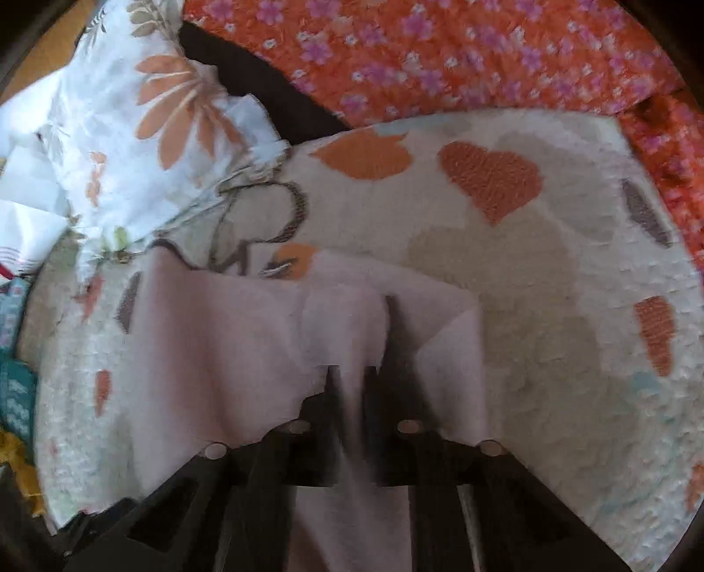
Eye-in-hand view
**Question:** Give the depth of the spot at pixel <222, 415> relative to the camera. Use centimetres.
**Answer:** 12.5 centimetres

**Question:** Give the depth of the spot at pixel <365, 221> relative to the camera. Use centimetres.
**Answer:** 18.6 centimetres

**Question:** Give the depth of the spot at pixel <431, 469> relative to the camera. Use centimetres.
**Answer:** 6.3 centimetres

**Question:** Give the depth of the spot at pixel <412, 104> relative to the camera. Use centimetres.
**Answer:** 25.2 centimetres

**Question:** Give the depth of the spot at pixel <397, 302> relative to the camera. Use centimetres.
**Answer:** 14.2 centimetres

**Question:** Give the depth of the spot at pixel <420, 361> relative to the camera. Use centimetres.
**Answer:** 12.8 centimetres

